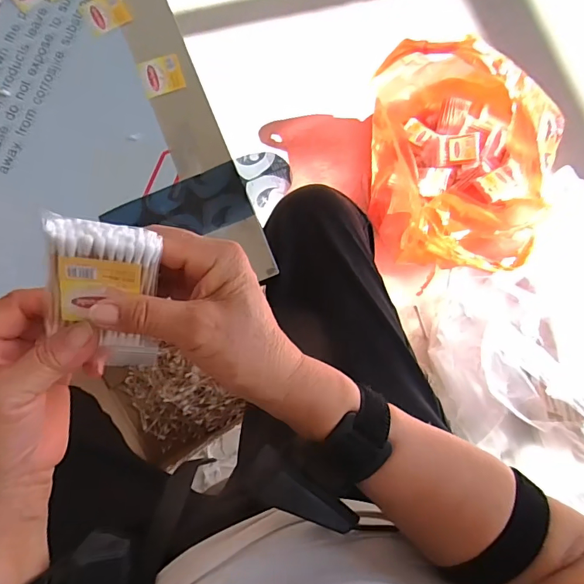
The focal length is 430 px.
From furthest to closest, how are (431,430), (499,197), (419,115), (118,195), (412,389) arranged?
1. (419,115)
2. (499,197)
3. (118,195)
4. (412,389)
5. (431,430)

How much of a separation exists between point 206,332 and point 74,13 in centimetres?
42.9

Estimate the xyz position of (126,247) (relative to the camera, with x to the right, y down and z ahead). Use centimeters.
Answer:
(-8.3, -2.3, 22.0)

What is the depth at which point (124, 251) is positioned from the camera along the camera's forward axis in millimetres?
220

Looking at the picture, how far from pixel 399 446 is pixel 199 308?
0.139m

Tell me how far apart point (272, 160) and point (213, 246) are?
9.21 inches

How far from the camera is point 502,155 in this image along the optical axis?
31.71 inches

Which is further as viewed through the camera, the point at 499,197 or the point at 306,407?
the point at 499,197

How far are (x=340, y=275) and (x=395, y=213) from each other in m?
0.451

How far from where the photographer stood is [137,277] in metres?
0.231

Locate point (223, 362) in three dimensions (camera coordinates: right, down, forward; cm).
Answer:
(-3.6, 3.7, 22.9)

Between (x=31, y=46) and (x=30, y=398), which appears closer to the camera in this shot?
(x=30, y=398)

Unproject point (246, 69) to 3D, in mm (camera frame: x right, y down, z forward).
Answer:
(-98, -473, 925)

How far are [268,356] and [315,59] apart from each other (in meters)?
0.877

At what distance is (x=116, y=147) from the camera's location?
0.442 meters

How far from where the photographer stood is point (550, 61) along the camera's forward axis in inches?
37.08

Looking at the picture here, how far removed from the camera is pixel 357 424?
24.7 cm

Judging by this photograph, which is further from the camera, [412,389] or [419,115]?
[419,115]

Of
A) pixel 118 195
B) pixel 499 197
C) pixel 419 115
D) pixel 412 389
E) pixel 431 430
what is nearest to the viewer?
pixel 431 430

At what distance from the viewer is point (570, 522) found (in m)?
0.246

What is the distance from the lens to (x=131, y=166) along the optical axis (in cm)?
44.0

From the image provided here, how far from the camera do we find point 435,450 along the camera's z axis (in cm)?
25.6

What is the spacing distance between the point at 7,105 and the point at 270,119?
1.842 feet
